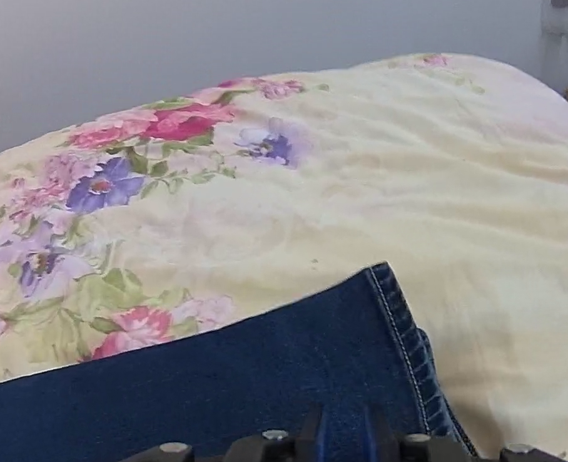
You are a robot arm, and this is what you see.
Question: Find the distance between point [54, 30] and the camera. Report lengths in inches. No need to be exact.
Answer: Approx. 63 inches.

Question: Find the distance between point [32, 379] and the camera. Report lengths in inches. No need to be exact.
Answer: Approx. 10 inches.

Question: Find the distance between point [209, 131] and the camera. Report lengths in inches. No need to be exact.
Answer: Approx. 22 inches.

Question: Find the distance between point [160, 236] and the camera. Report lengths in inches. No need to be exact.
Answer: Approx. 15 inches.

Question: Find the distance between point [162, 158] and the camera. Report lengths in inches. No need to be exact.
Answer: Approx. 21 inches.

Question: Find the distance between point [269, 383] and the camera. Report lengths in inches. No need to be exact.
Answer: Approx. 9 inches.

